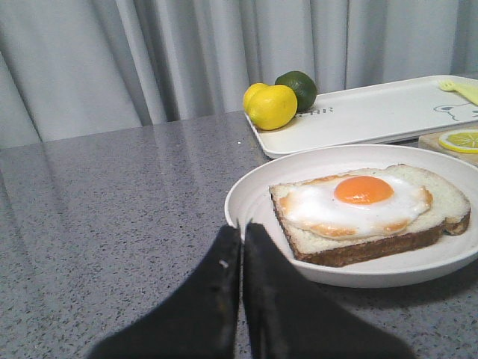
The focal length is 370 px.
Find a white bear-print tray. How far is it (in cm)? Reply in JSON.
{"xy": [404, 110], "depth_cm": 54.6}
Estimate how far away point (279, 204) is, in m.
0.28
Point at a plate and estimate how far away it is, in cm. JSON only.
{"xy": [248, 203], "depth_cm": 32.2}
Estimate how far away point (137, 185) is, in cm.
43.1
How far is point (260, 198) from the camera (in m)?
0.33
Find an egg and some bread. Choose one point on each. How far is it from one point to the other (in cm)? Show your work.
Egg: pixel (337, 207), depth ≈ 26.5 cm
Bread: pixel (447, 216), depth ≈ 24.9 cm
Gap across the image ≈ 6.9 cm
Depth gap = 26.5 − 24.9 = 1.6 cm
Total distance = √(gap across the image² + depth gap²) = √(6.9² + 1.6²) = 7.1 cm
